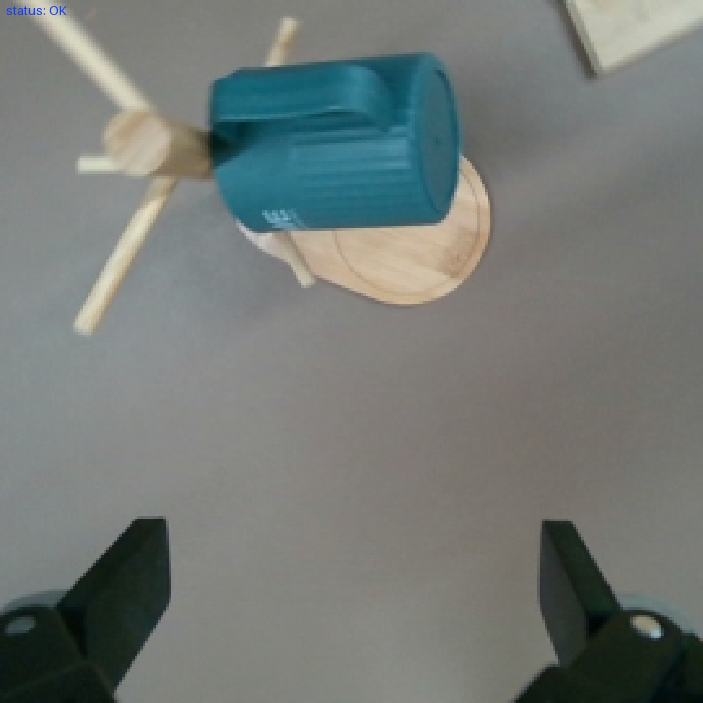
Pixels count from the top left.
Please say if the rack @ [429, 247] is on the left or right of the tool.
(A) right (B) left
(A) right
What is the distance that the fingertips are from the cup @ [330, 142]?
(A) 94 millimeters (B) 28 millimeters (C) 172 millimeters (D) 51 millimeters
(C) 172 millimeters
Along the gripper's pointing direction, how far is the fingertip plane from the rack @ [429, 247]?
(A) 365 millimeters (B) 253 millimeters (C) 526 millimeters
(A) 365 millimeters
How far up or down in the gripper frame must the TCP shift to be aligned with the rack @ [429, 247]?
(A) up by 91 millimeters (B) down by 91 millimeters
(A) up by 91 millimeters
